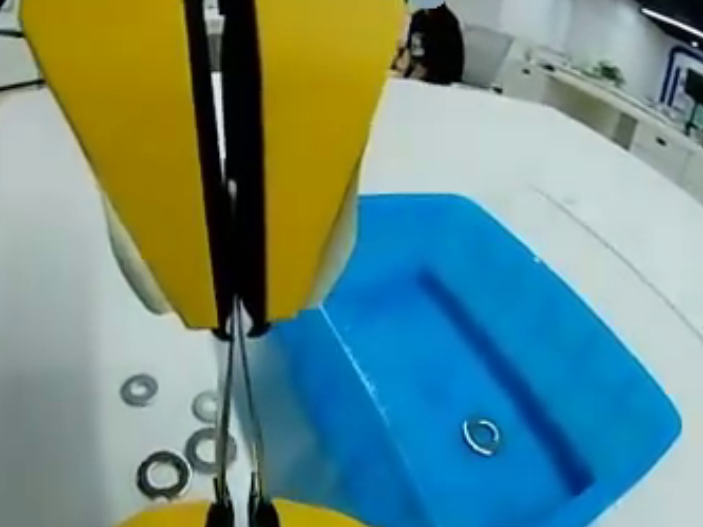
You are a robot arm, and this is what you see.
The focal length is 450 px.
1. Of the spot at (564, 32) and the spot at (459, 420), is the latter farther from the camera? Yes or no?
No.
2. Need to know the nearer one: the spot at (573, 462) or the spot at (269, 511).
The spot at (269, 511).
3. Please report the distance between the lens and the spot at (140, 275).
1.9 inches.
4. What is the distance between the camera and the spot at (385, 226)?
9.0 inches.
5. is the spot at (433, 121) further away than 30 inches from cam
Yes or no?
No.
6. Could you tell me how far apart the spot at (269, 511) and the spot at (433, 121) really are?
22.7 inches.
